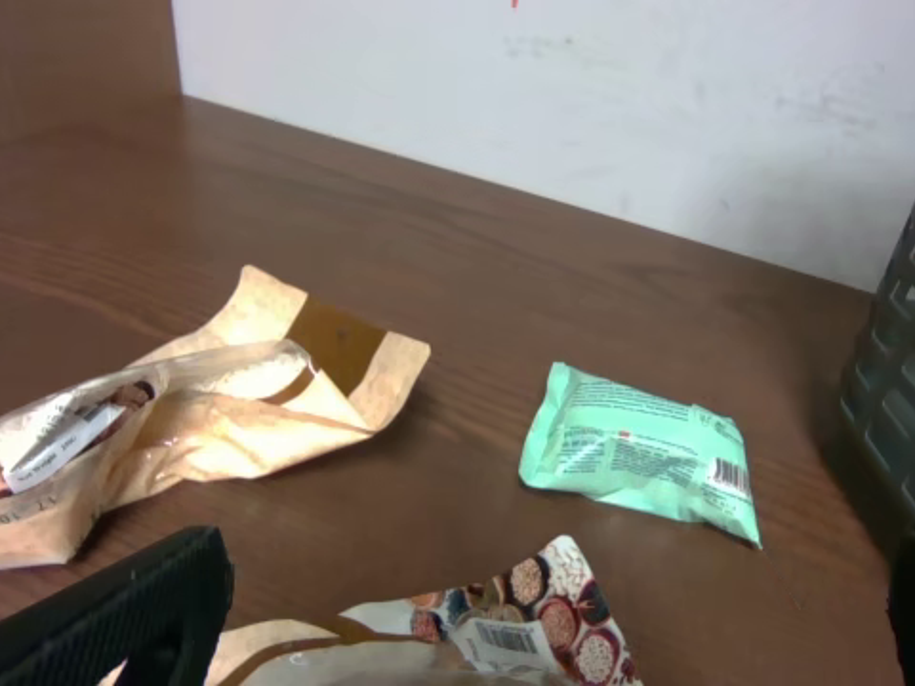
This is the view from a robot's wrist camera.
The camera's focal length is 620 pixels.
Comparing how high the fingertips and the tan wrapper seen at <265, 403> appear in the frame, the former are lower.
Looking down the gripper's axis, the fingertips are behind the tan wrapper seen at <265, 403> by 16.4 centimetres.
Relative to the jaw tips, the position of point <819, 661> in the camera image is lower.
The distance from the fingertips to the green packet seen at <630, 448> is 21.7 centimetres.
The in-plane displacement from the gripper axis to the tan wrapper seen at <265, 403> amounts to 11.4 centimetres left and 7.2 centimetres down.
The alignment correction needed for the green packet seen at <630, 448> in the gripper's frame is 5.3 centimetres right and 10.8 centimetres down.
